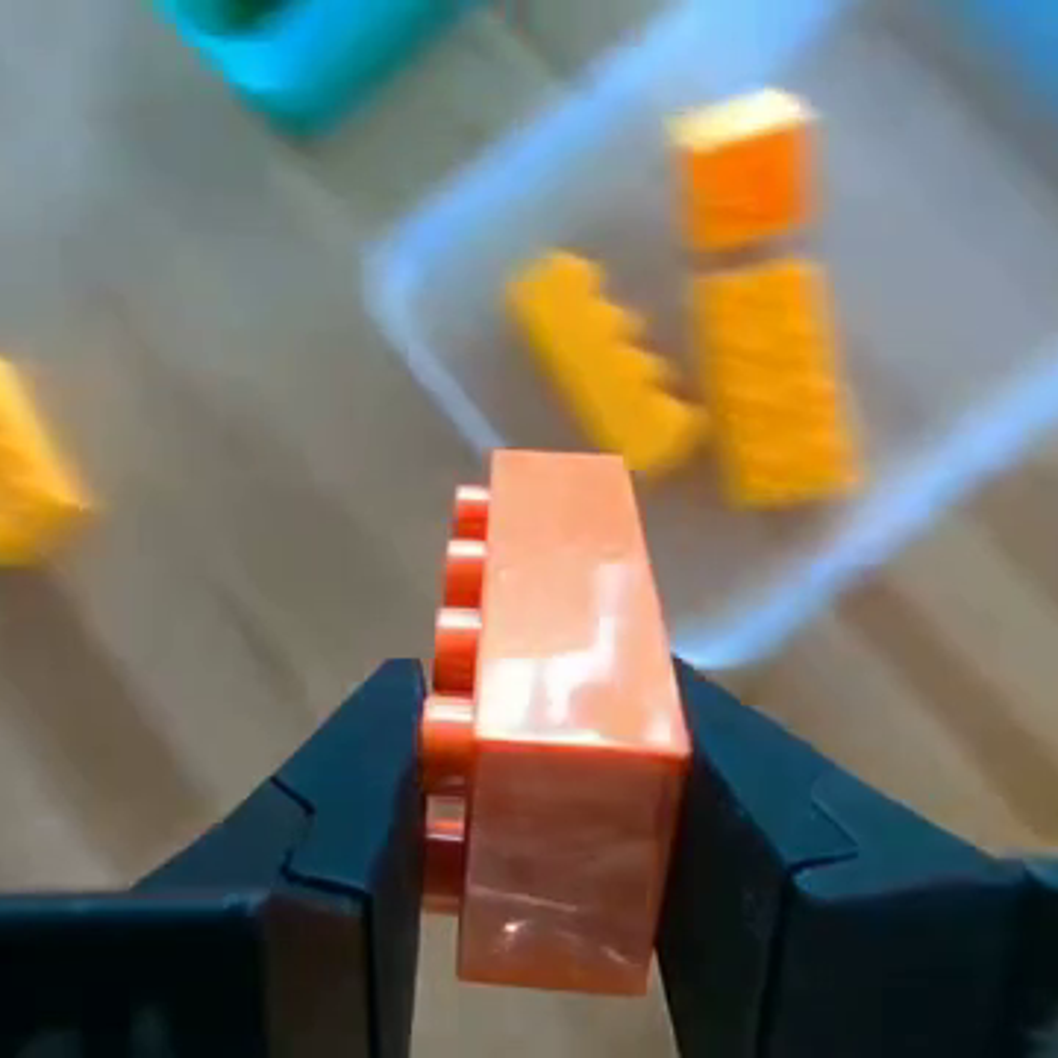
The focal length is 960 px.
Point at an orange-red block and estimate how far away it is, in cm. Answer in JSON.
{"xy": [559, 633], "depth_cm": 9.3}
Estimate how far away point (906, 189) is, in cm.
27.6
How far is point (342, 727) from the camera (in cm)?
8.5
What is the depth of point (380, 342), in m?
0.298
